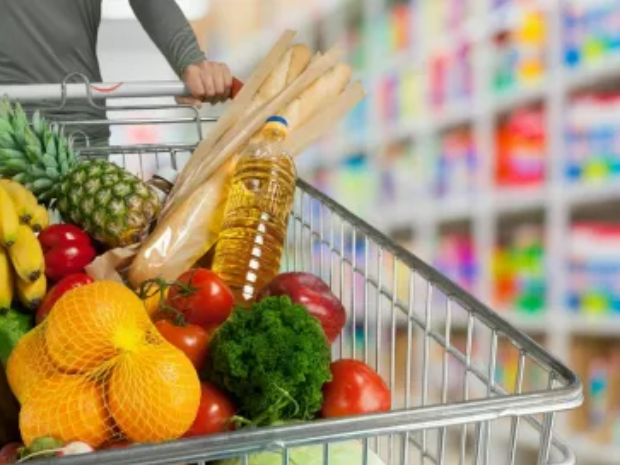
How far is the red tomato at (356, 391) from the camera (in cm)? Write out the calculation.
Edge pixels: (322, 391), (390, 391)
Real size ≈ 6.7 cm
Apparent size = 390 - 322 = 68 px
Focal length ≈ 930 px
Distance = focal length × real size / apparent size = 930 × 6.7 / 68 = 91.6 cm
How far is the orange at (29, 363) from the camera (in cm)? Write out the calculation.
Edge pixels: (43, 322), (20, 403)
Real size ≈ 8.3 cm
Apparent size = √((43 - 20)² + (403 - 322)²) = 84 px
Distance = focal length × real size / apparent size = 930 × 8.3 / 84 = 91.9 cm
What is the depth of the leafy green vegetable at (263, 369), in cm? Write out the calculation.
Edge pixels: (268, 296), (268, 425)
Real size ≈ 12.6 cm
Apparent size = 425 - 296 = 129 px
Distance = focal length × real size / apparent size = 930 × 12.6 / 129 = 90.8 cm
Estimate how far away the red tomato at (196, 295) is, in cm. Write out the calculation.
Edge pixels: (179, 276), (224, 321)
Real size ≈ 7.2 cm
Apparent size = √((224 - 179)² + (321 - 276)²) = 64 px
Distance = focal length × real size / apparent size = 930 × 7.2 / 64 = 104.6 cm
